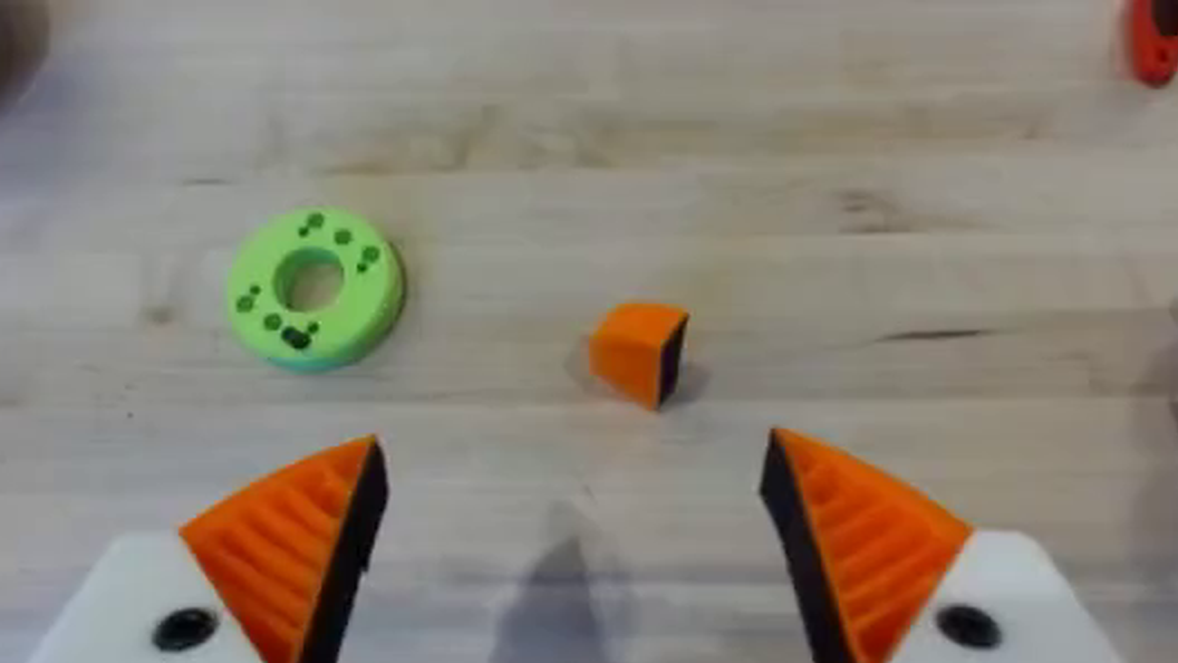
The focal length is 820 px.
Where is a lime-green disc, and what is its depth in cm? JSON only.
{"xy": [317, 338], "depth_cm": 41.0}
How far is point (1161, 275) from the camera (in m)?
0.412
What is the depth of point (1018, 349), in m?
0.405
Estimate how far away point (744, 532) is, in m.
0.387
